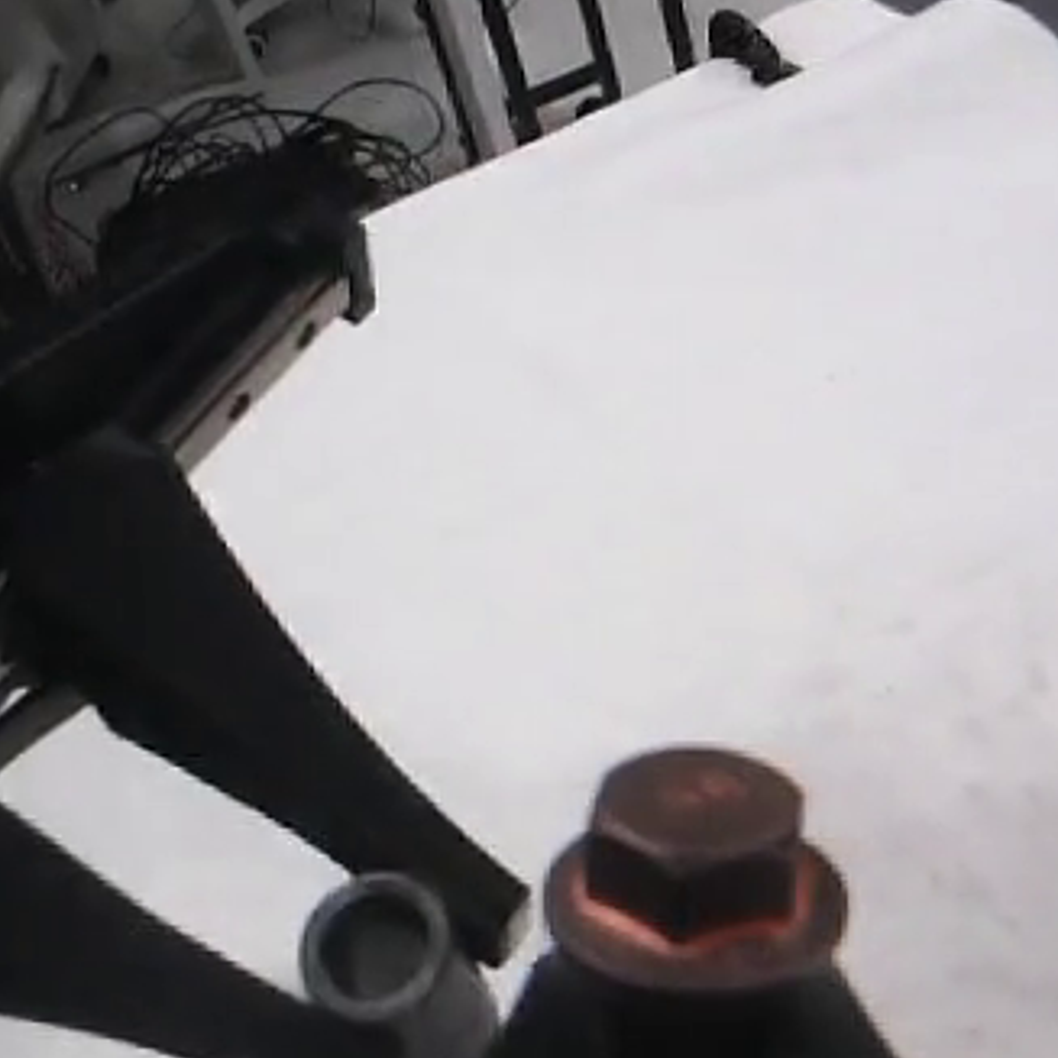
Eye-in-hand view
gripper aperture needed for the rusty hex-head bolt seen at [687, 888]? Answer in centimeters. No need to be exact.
about 2 cm
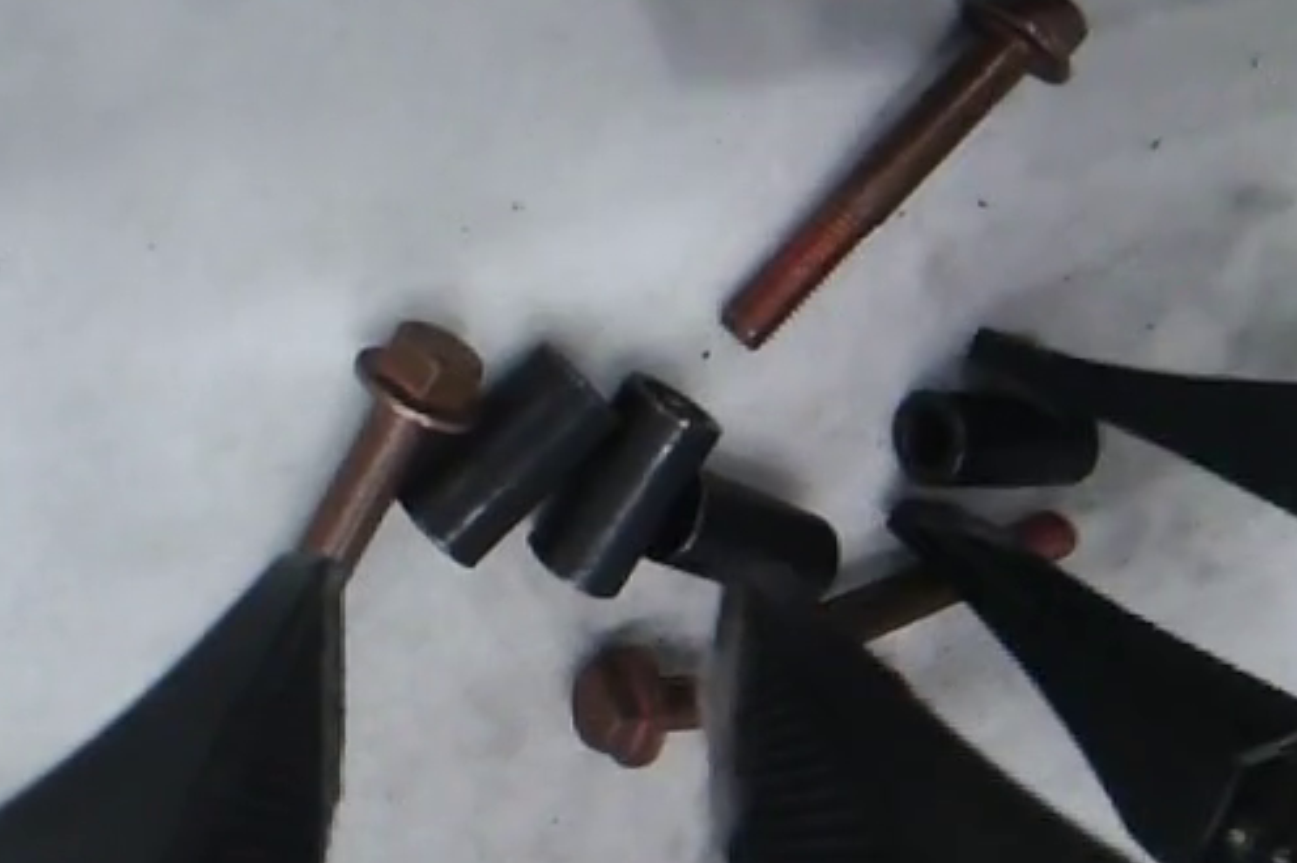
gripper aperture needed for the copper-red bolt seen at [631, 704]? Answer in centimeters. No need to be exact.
about 2 cm
